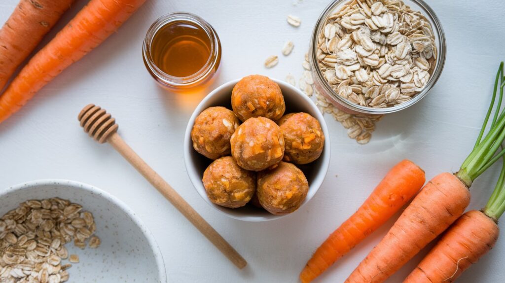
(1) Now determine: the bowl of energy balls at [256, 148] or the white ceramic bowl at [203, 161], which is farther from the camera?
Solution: the white ceramic bowl
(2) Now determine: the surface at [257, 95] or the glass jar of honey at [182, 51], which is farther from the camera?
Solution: the glass jar of honey at [182, 51]
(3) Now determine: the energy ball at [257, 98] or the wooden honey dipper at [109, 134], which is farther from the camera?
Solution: the wooden honey dipper
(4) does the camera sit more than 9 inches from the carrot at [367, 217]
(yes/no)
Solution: yes
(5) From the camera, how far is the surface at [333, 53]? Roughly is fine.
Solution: 19 inches
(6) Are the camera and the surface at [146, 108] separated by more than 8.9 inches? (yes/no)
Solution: yes
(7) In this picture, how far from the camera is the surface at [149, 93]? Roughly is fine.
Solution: 20 inches
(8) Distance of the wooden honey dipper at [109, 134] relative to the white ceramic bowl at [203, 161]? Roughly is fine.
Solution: 3 inches
